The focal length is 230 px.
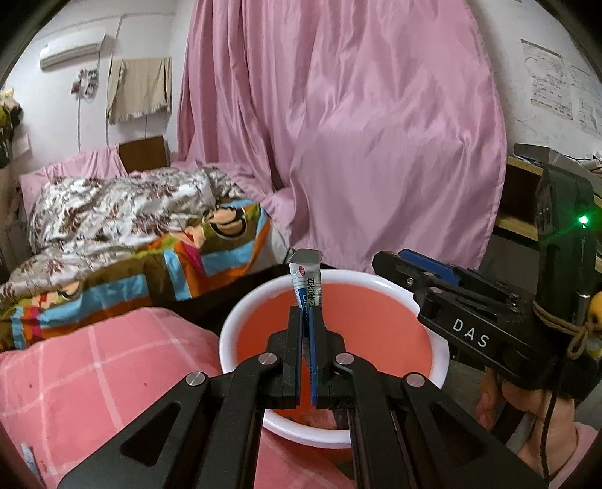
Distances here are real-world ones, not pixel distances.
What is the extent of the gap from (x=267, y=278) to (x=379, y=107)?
0.640 metres

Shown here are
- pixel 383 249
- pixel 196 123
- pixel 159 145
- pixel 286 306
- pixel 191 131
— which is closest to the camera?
pixel 286 306

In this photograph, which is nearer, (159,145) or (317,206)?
(317,206)

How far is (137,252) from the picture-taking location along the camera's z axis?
0.579m

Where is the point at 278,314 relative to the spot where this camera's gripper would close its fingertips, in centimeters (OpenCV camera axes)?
(-3.5, 6.0, 22.0)

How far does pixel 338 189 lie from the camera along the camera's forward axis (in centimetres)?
55.9

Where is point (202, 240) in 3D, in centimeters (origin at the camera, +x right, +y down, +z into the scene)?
(-28.9, -3.9, 63.0)

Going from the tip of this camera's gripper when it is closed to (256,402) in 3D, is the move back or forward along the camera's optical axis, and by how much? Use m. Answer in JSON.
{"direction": "back", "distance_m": 0.070}

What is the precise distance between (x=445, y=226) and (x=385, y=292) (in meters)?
0.215

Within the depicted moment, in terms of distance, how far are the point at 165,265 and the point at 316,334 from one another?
59.4 cm

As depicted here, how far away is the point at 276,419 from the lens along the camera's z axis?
0.528 ft

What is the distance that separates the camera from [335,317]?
385 millimetres

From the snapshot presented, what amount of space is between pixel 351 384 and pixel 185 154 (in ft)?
6.881

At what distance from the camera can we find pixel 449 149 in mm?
354

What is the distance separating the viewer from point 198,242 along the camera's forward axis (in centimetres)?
62.3

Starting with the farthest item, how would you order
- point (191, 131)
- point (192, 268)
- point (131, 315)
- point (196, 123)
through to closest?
point (191, 131)
point (196, 123)
point (192, 268)
point (131, 315)

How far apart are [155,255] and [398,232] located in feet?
2.091

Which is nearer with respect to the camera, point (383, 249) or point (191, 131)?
point (383, 249)

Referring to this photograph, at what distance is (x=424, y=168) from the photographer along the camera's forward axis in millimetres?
401

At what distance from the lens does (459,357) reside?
3.19 inches

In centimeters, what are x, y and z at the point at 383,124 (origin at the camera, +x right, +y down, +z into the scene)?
(18.4, -29.0, 43.6)

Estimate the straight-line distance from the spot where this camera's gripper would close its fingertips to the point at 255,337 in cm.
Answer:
19.9

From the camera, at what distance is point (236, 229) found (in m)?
0.706

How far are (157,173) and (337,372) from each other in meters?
1.955

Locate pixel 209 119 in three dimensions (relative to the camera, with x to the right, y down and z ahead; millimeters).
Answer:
(-620, -907, 1275)

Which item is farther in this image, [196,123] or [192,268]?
[196,123]

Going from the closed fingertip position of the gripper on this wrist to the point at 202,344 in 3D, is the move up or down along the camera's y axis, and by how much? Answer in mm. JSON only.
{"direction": "down", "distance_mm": 83}
